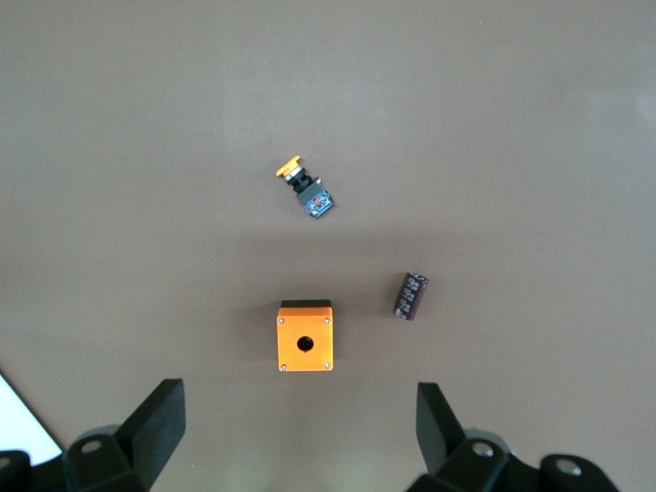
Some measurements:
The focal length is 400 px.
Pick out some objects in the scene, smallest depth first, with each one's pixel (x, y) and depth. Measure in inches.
- orange box: [304, 328]; 20.4 in
- black cylindrical capacitor: [410, 295]; 21.5 in

